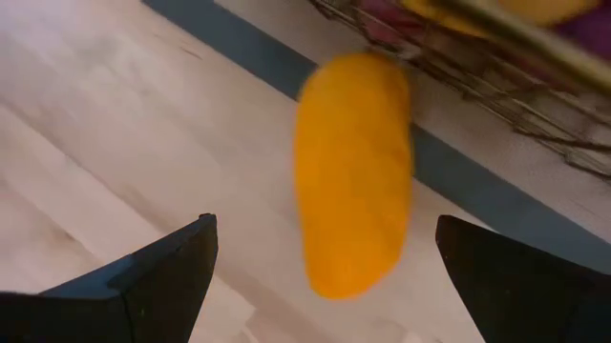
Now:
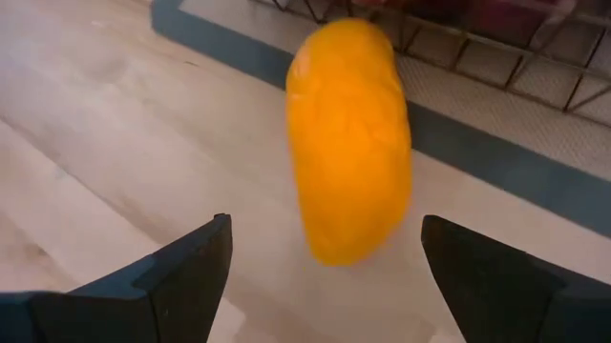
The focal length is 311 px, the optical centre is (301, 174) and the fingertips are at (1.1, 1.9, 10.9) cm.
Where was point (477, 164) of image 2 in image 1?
[471, 199]
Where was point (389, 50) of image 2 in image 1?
[404, 95]
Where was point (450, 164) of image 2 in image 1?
[445, 197]
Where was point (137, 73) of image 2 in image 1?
[131, 56]
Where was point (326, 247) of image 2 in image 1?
[323, 282]
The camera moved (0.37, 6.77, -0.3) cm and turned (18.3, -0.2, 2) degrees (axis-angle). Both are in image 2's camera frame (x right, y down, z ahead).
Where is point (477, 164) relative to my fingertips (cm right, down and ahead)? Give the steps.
In image 1: (471, 199)
Lens distortion: small
With the camera's turn undone = (471, 199) rotated by (-18.3, 0.2, -2) degrees = (489, 299)
Shift in y = 299 − 164 = 135 px
Pixels from centre = 299 − 174 = 125 px
Depth = (focal length × move down − pixels from centre × move ahead) ÷ shift = (311 × 6.77 − 125 × (-0.3)) ÷ 135 = (2105.47 − (-37.5)) ÷ 135 = 2142.97 ÷ 135 = 15.9 cm
Right of the camera = (x − centre x) × depth ÷ focal length = (477 − 301) × 15.9 ÷ 311 = 9.0 cm
Down from the camera = (y − centre y) × depth ÷ focal length = (164 − 174) × 15.9 ÷ 311 = -0.5 cm
Offset = (right, down, depth) − fingertips = (9.0, -0.5, 15.9) − (1.1, 1.9, 10.9) = (7.9, -2.4, 5.0) cm
If I closed now, would that point be between the fingertips? no
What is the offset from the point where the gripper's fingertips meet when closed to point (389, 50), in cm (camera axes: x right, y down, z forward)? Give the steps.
In image 1: (404, 95)
Lens distortion: small
With the camera's turn undone = (404, 95) rotated by (-18.3, 0.2, -2) degrees = (401, 193)
Shift in y = 193 − 50 = 143 px
Pixels from centre = 193 − 174 = 19 px
Depth = (focal length × move down − pixels from centre × move ahead) ÷ shift = (311 × 6.77 − 19 × (-0.3)) ÷ 143 = (2105.47 − (-5.7)) ÷ 143 = 2111.17 ÷ 143 = 14.8 cm
Right of the camera = (x − centre x) × depth ÷ focal length = (389 − 301) × 14.8 ÷ 311 = 4.2 cm
Down from the camera = (y − centre y) × depth ÷ focal length = (50 − 174) × 14.8 ÷ 311 = -5.9 cm
Offset = (right, down, depth) − fingertips = (4.2, -5.9, 14.8) − (1.1, 1.9, 10.9) = (3.1, -7.8, 3.9) cm
If I closed now, would that point be between the fingertips? no
